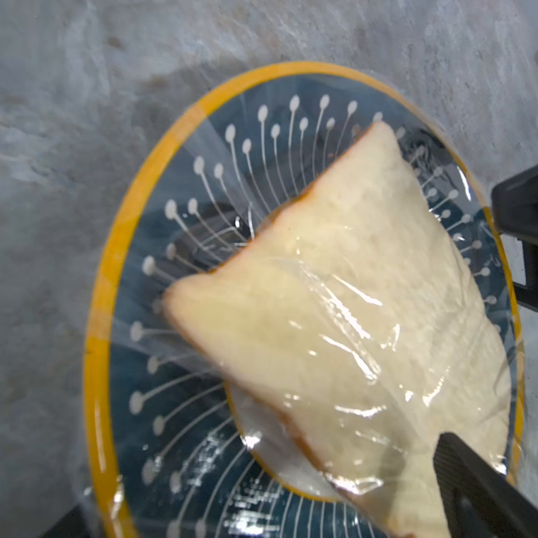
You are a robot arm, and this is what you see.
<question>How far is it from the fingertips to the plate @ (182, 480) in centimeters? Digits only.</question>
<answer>3.8</answer>
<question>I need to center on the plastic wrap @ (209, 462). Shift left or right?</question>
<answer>left</answer>
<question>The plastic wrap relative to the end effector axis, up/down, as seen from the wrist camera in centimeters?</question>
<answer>0.5 down</answer>
